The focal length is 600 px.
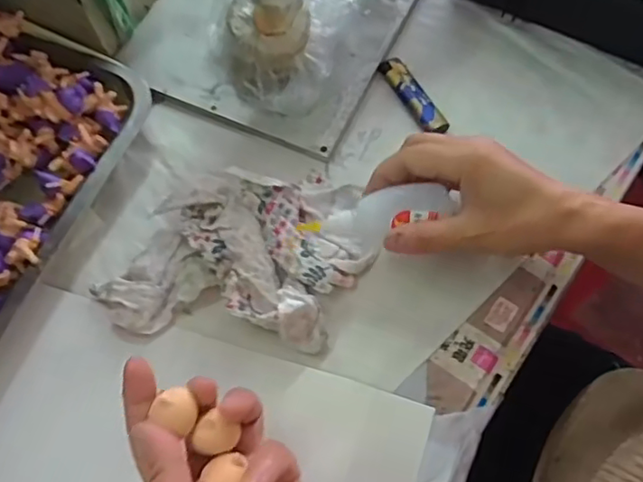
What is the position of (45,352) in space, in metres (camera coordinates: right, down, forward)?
(-0.186, 0.076, 0.412)

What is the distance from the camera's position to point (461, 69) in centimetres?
50.6

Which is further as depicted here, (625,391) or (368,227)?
(625,391)

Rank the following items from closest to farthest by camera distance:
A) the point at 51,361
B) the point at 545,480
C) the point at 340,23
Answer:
the point at 51,361
the point at 545,480
the point at 340,23

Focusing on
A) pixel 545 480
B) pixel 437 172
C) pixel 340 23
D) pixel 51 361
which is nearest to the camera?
pixel 437 172

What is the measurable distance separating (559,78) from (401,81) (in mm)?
133

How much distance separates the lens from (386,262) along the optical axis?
1.403 ft

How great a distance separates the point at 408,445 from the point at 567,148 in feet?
0.862

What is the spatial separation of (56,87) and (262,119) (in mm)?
153

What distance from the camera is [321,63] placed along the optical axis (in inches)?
18.88

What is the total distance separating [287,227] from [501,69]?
23.7 cm

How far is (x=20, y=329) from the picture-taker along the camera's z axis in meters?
0.412

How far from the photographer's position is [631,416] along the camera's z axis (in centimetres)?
45.0

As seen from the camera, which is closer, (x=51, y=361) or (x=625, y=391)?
(x=51, y=361)

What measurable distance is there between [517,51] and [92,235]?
14.78 inches

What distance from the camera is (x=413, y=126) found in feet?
1.564

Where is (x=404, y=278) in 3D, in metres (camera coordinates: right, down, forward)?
(0.059, 0.027, 0.425)

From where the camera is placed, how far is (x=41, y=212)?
0.426 meters

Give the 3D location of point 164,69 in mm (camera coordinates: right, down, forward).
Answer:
(-127, -139, 499)

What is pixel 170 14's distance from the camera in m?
0.533

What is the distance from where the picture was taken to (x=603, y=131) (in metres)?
0.469

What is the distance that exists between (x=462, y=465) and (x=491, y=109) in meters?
0.279

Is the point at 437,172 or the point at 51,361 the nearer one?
the point at 437,172
